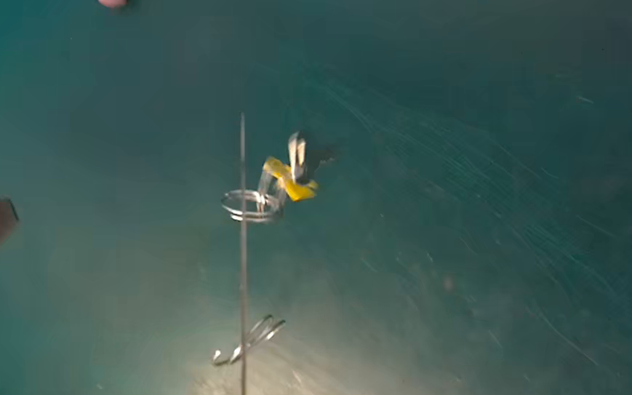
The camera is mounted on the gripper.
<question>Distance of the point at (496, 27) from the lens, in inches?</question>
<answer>Approximately 12.2 inches</answer>
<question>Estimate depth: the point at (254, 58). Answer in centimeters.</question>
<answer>Approximately 37.1 centimeters</answer>
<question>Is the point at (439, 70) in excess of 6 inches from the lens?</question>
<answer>Yes</answer>
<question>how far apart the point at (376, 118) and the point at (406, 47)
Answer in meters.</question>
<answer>Approximately 0.047 meters</answer>
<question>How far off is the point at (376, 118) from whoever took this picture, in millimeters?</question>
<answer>Approximately 332 millimeters</answer>
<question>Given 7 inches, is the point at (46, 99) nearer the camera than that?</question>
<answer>No</answer>
